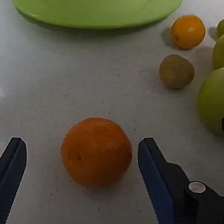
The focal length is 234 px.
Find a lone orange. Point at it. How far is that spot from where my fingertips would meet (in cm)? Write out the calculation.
Where the fingertips would meet: at (81, 143), depth ≈ 13.1 cm
Lone orange: at (96, 156), depth ≈ 11.2 cm
Forward = object depth − fingertip depth = 11.2 − 13.1 = -1.9 cm
Right of the fingertips ≈ 0.8 cm
Down from the fingertips ≈ 0.2 cm
Straight-line distance = √(forward² + right² + down²) = √((-1.9)² + 0.8² + 0.2²) = 2.1 cm
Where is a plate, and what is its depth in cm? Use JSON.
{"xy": [46, 16], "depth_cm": 22.1}
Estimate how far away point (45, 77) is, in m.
0.195
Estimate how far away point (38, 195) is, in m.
0.131
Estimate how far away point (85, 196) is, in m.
0.130
